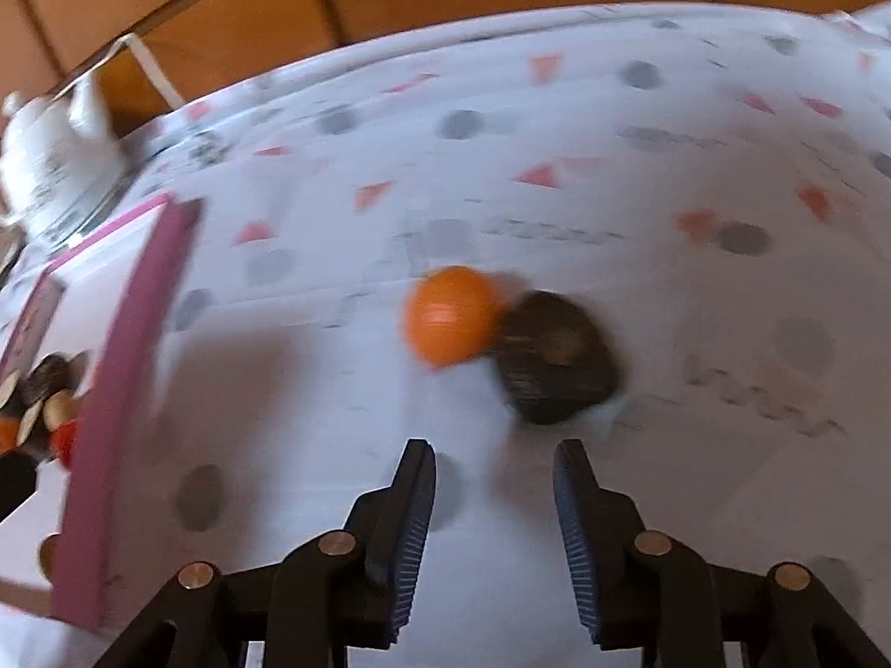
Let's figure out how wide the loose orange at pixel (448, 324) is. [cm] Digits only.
3.7
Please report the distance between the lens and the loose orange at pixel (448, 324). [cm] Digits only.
17.3
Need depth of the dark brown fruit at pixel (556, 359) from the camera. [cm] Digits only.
16.4
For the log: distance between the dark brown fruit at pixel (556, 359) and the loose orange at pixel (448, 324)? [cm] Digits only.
4.1
